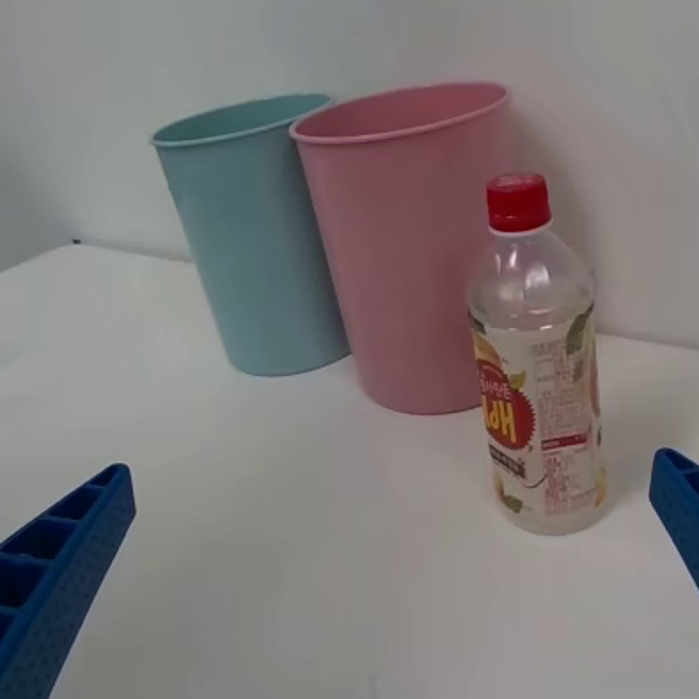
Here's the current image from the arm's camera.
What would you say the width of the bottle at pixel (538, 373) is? Close to 2.5 inches.
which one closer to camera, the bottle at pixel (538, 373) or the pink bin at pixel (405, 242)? The bottle sits closer.
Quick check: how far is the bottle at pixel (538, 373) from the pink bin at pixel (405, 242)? It comes to 5.9 inches.
